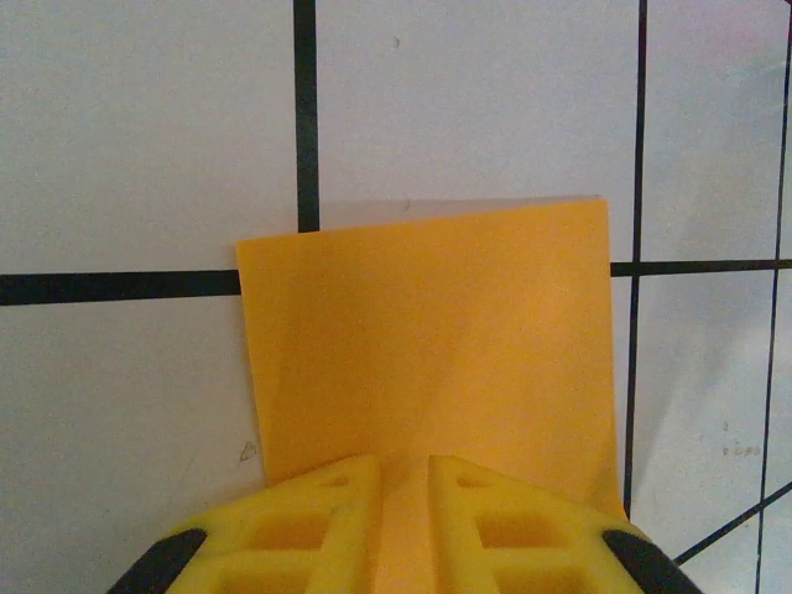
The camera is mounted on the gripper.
Give the distance from the end effector fingertips to the creased orange-yellow sheet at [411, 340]. Round it.
Estimated at 1 inch.
